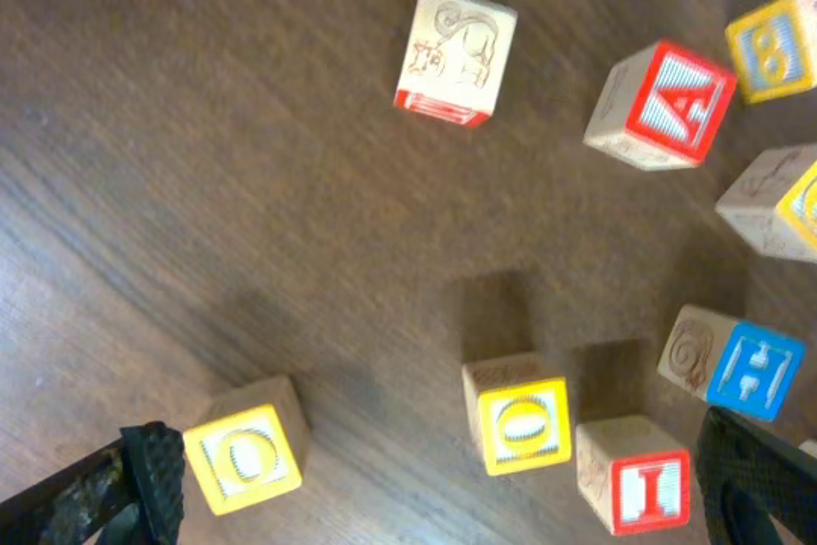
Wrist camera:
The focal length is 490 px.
1. Tell me: does a rightward step of the gripper take it away from the yellow cube @ [516, 395]?
No.
2. Is the direct distance between the block @ [798, 205] and the gripper's fingertips at most 4 inches?
No.
3. As seen in the frame, should the block @ [798, 205] be carried up or down to reach the yellow cube @ [516, 395]?
down
